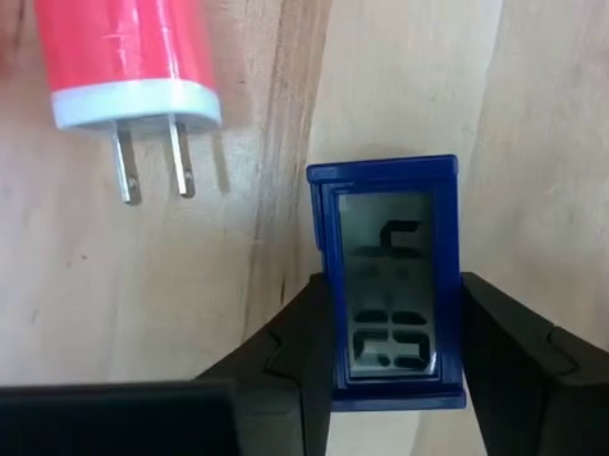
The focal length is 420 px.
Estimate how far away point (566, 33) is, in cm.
11.9
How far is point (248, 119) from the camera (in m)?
0.118
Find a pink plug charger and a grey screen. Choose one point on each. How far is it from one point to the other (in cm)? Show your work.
Pink plug charger: at (126, 64), depth: about 8.5 cm
Grey screen: at (390, 276), depth: about 10.4 cm
Difference across the image: about 7.2 cm
Depth difference = 10.4 - 8.5 = 1.9 cm
Distance = sqrt(difference across the image^2 + depth difference^2) = sqrt(7.2^2 + 1.9^2) = 7.4 cm
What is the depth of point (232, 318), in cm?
12.7
